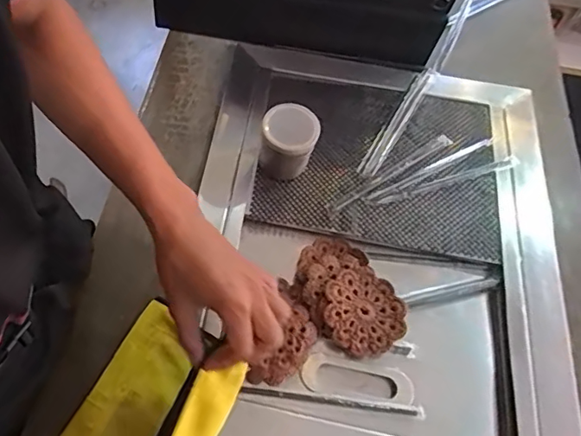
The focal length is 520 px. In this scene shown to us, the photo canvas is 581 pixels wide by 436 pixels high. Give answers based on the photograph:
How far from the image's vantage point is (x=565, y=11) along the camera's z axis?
1.249 metres

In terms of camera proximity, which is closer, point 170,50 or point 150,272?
point 150,272

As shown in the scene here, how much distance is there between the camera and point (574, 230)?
73.0 cm

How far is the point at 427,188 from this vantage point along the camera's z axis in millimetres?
711

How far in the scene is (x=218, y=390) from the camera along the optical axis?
519mm

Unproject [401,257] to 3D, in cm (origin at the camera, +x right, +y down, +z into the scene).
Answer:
(12.9, 4.4, 67.9)

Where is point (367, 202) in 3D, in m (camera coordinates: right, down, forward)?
(0.092, -0.023, 0.683)

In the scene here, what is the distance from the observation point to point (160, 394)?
537 mm

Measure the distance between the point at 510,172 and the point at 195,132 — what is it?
418 millimetres

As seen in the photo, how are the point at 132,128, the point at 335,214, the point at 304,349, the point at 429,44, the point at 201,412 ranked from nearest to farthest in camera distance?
the point at 132,128, the point at 201,412, the point at 304,349, the point at 335,214, the point at 429,44

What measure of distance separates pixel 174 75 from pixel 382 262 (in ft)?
1.289

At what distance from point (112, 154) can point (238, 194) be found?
23.9 centimetres

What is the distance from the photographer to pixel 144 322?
56.4cm

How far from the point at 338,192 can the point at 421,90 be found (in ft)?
0.732

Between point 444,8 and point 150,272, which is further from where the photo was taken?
point 444,8

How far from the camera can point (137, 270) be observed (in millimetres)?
600

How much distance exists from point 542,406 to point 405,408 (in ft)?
0.462

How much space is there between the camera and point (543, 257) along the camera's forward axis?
692mm

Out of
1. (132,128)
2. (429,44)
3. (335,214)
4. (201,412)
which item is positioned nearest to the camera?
(132,128)

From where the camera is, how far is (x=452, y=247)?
686 millimetres

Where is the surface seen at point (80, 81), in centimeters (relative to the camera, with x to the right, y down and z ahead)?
(-17.8, -11.5, 40.7)

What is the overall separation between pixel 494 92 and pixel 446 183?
0.595 feet

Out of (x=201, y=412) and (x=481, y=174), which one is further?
(x=481, y=174)
